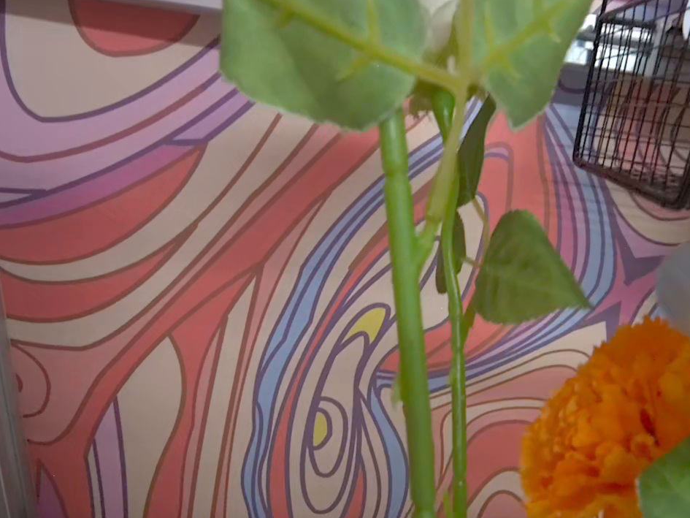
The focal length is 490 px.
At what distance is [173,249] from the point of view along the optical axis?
0.419 metres

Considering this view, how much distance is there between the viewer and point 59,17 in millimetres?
377

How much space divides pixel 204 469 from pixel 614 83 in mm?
457

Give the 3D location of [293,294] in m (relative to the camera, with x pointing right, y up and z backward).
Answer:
(-0.040, -0.029, -0.422)

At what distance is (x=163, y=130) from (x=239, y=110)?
0.189 feet

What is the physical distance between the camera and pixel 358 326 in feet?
1.391

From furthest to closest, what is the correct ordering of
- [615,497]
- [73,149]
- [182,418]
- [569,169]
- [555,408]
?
[182,418] → [73,149] → [569,169] → [555,408] → [615,497]

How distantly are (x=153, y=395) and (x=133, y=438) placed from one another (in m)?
0.046

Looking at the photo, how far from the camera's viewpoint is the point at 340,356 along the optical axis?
0.432m

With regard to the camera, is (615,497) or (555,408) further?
(555,408)

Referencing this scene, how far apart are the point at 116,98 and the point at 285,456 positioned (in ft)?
1.003

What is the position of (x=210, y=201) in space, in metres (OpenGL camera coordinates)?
(-0.100, 0.041, -0.406)

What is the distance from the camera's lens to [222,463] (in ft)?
1.525

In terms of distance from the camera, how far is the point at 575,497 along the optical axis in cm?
12.0

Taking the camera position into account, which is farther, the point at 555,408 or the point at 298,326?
the point at 298,326

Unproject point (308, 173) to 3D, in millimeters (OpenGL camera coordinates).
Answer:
(-25, 61, -396)

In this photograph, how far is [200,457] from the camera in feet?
1.525

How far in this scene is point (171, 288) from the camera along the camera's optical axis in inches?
16.85

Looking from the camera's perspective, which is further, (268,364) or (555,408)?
(268,364)

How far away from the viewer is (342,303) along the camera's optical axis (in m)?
0.421

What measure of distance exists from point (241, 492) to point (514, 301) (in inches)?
16.14

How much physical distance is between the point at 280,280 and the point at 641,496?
35.2 cm

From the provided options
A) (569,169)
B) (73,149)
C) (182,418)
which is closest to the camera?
(569,169)
